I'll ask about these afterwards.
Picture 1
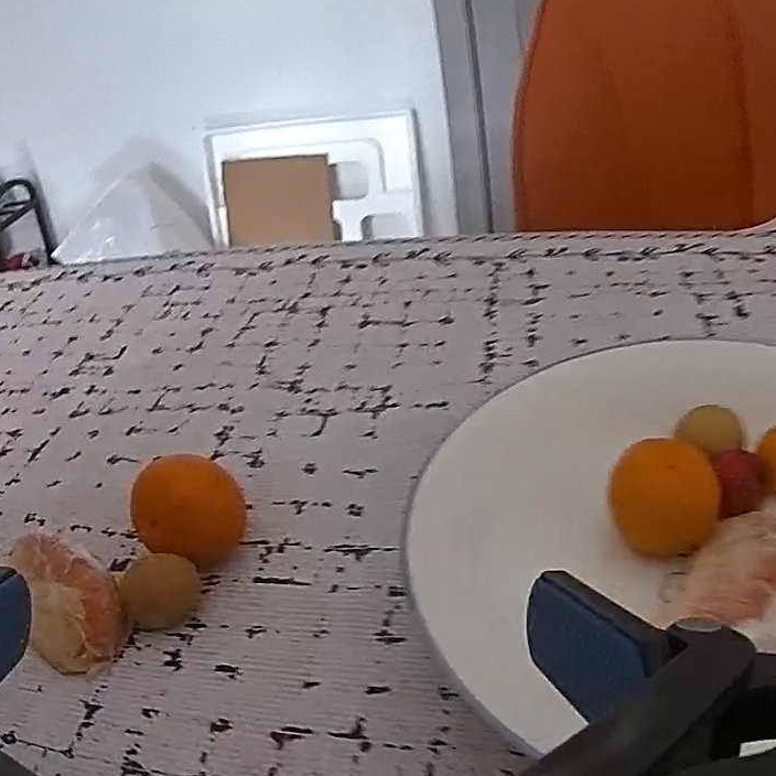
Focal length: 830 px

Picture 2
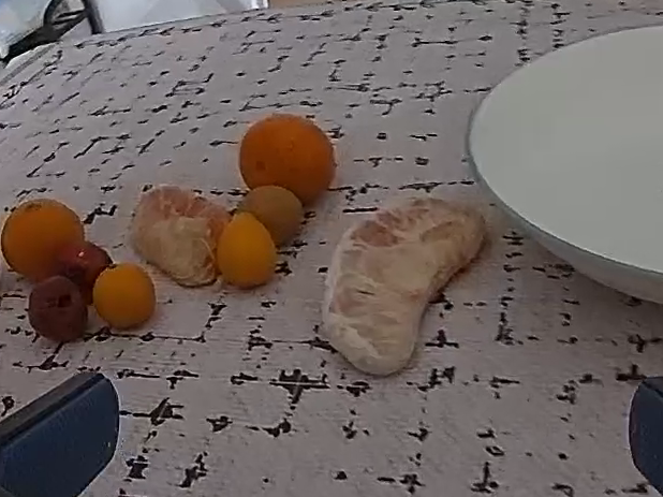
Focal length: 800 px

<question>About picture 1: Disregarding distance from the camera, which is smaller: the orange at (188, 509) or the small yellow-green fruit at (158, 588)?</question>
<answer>the small yellow-green fruit</answer>
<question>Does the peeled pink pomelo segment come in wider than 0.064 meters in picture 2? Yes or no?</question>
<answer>no</answer>
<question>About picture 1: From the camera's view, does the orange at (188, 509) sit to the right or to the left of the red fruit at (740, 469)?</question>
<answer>left</answer>
